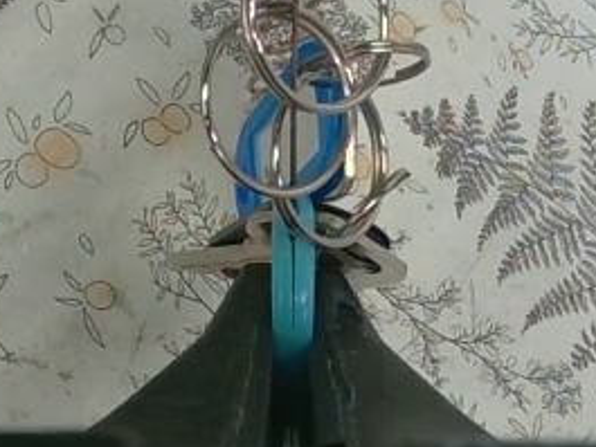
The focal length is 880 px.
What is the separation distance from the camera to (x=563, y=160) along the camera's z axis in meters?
0.322

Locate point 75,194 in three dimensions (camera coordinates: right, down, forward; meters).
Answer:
(-0.062, -0.008, 0.244)

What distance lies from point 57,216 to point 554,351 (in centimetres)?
16.7

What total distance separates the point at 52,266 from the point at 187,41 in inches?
3.27

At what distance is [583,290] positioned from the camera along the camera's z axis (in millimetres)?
309

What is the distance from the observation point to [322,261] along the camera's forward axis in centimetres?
13.4

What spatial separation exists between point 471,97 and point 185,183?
4.50 inches

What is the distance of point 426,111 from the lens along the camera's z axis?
0.303m

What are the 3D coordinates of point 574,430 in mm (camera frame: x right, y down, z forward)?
(90, 67, 290)

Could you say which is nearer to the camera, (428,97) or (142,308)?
(142,308)

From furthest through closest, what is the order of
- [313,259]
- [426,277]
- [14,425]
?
[426,277] > [14,425] > [313,259]

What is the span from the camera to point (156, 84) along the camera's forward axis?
0.864ft

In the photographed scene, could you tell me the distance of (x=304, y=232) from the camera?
0.127 metres

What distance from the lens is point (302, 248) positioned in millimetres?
128

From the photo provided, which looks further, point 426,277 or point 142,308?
point 426,277

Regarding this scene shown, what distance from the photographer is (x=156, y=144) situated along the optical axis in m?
0.258

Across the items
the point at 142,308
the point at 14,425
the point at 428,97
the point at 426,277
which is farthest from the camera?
the point at 428,97

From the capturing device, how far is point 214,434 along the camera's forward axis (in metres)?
0.080

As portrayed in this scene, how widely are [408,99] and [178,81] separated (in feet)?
0.267

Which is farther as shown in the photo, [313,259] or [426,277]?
[426,277]

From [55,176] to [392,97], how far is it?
0.386ft

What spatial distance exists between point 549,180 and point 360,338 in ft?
0.739

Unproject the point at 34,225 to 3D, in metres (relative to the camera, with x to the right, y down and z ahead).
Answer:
(-0.071, 0.000, 0.237)
